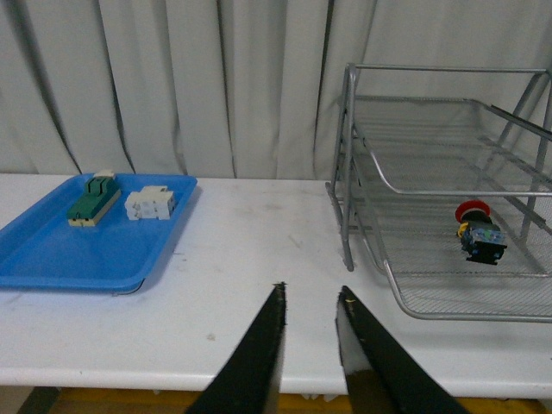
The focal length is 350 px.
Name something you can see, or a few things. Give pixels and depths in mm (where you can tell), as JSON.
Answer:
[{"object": "rack", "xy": [448, 311]}, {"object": "flat blue tray", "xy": [87, 254]}, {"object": "white terminal block", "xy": [149, 203], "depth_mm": 592}, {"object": "button", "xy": [480, 233], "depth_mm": 364}, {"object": "green-and-cream component", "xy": [92, 197], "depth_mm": 617}]

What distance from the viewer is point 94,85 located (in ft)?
2.076

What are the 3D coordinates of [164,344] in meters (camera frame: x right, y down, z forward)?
(-0.125, 0.149, 0.385)

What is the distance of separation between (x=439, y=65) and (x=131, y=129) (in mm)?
585

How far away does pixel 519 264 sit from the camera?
49.5cm

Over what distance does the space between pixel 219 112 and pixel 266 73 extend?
4.54 inches

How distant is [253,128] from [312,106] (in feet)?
0.406

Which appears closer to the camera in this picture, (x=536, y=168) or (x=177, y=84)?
(x=536, y=168)

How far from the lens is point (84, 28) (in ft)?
1.898

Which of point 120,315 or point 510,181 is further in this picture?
point 510,181

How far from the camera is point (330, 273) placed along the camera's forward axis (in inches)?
19.37

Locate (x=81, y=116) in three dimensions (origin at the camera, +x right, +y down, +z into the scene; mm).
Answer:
(-379, -187, 665)

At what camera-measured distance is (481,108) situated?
635mm

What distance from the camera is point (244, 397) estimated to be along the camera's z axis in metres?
0.060

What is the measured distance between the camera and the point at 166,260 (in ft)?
1.677

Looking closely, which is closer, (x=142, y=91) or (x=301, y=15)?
(x=301, y=15)

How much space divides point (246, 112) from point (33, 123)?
424 millimetres

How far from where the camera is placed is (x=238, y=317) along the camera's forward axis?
1.378 ft
